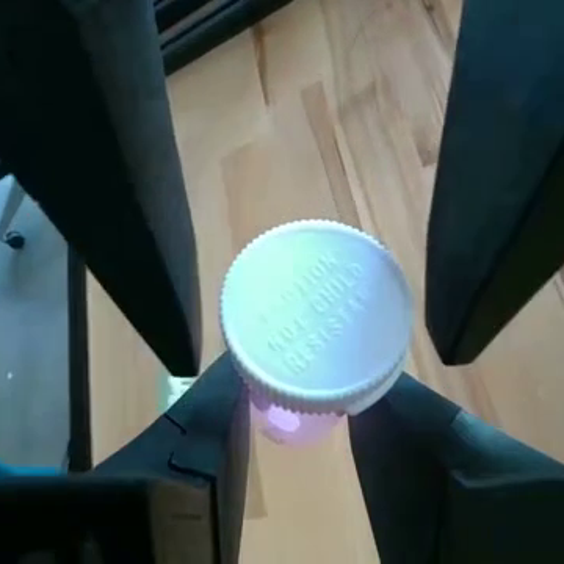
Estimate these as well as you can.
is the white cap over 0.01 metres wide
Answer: yes
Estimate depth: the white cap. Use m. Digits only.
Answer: 0.068
